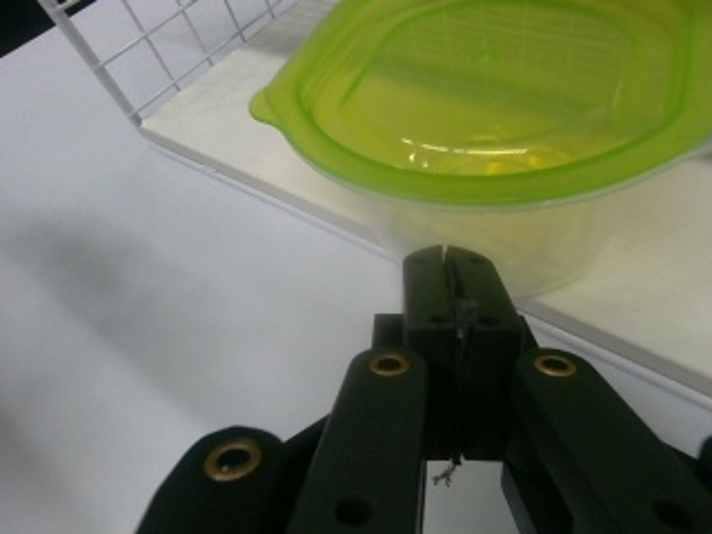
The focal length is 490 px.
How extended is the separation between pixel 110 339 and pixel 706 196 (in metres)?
0.22

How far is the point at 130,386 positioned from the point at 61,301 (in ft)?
0.20

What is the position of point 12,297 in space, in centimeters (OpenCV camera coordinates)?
(-14.6, 1.3, 21.8)

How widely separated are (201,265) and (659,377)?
0.17 meters

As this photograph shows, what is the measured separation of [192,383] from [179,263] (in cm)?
5.8

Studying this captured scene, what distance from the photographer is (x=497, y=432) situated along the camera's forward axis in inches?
2.86

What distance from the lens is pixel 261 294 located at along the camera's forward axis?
18.7 centimetres

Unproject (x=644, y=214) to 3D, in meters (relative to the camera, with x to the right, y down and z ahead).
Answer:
(0.093, -0.017, 0.149)

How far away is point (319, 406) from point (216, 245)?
0.09 m

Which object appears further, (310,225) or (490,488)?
(310,225)

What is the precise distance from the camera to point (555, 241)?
0.15 m

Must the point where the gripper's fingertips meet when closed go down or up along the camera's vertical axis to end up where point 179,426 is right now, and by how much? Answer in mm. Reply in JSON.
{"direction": "down", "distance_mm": 45}

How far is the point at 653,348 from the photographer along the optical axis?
125 millimetres

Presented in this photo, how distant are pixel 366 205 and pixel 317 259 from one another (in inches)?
1.15

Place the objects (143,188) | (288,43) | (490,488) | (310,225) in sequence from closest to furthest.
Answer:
(490,488) < (310,225) < (143,188) < (288,43)

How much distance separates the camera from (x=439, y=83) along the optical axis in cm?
12.9

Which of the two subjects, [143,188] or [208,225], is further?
[143,188]

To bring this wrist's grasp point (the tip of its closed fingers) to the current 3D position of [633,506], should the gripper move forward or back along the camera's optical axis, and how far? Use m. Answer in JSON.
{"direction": "back", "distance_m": 0.066}

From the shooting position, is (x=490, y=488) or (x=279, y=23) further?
(x=279, y=23)

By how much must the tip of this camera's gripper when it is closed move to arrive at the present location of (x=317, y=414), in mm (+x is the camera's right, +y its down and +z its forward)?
(-30, 40, 41)

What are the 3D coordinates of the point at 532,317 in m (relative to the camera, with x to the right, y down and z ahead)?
(0.056, 0.016, 0.148)

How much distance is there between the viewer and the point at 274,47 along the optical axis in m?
0.27

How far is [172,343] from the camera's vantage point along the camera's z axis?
18.3 centimetres

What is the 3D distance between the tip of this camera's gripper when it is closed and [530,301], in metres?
0.05

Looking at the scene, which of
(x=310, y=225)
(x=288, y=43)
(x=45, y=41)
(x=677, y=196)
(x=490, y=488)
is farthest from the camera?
(x=45, y=41)

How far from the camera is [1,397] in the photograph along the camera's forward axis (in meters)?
0.19

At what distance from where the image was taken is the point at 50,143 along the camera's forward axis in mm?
289
